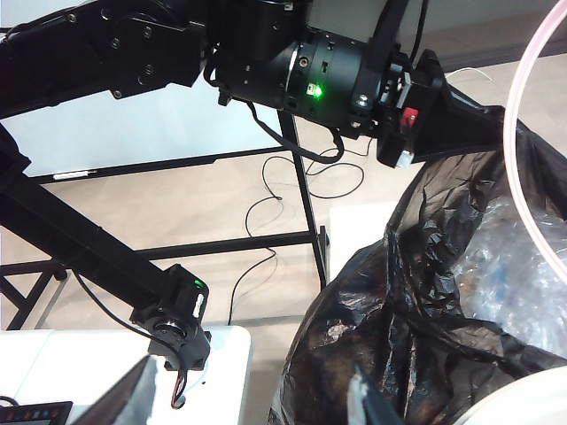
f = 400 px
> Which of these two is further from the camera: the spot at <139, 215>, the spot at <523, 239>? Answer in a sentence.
Given the spot at <139, 215> and the spot at <523, 239>, the farther one from the lens is the spot at <139, 215>.
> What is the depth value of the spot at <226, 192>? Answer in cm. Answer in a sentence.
The spot at <226, 192> appears at a camera distance of 203.7cm.
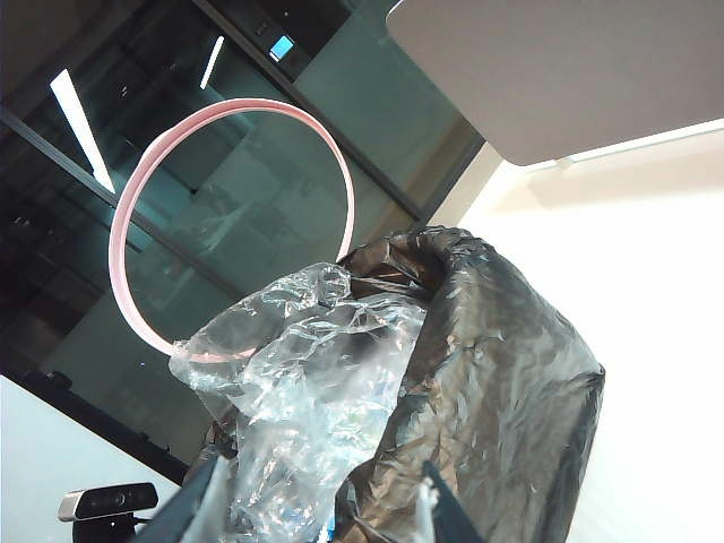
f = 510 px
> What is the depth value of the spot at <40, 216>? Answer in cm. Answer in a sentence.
The spot at <40, 216> appears at a camera distance of 280.9cm.
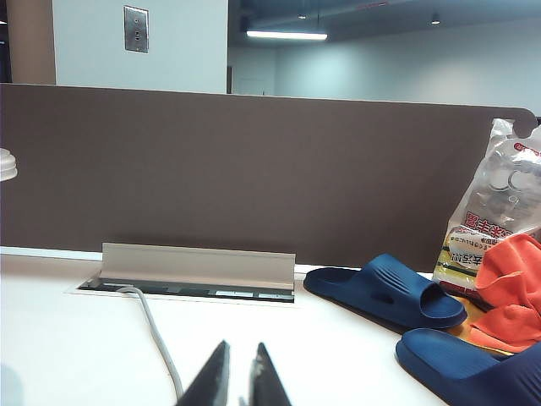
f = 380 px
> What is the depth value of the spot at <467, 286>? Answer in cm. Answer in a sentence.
The spot at <467, 286> appears at a camera distance of 59.7cm.
